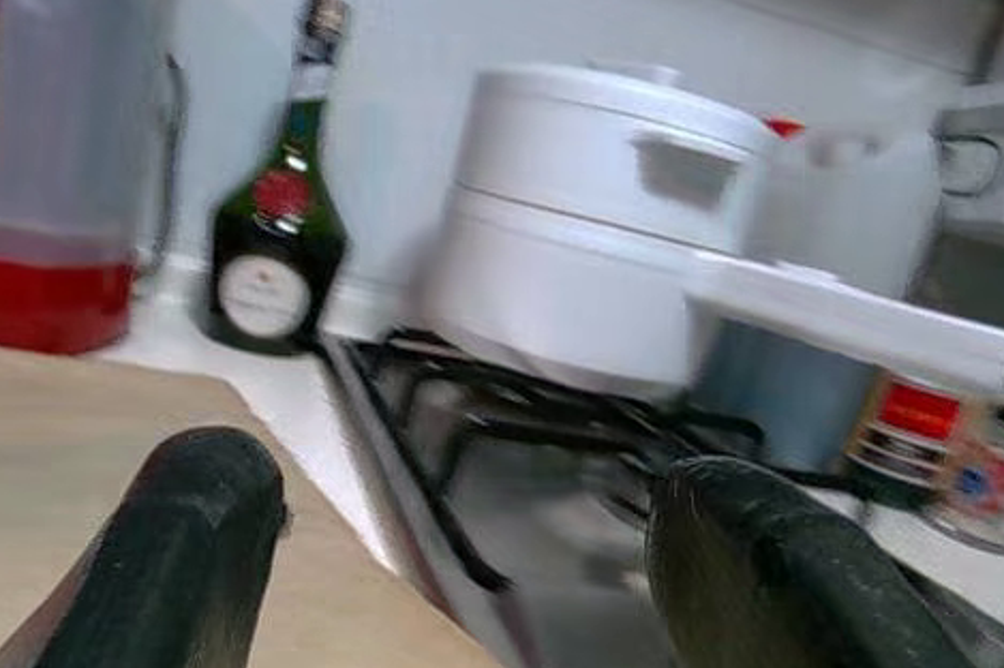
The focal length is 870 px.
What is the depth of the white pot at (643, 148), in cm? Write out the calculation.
True span ≈ 17.9 cm
Endpoints: (471, 107), (762, 177)
Span in pixels = sqrt((762 - 471)^2 + (177 - 107)^2) = 299 px
Distance from the camera = focal length * true span / span in pixels = 870 * 17.9 / 299 = 52.1 cm
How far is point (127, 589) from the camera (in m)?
0.065
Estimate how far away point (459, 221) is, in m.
0.543
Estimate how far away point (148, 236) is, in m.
0.665
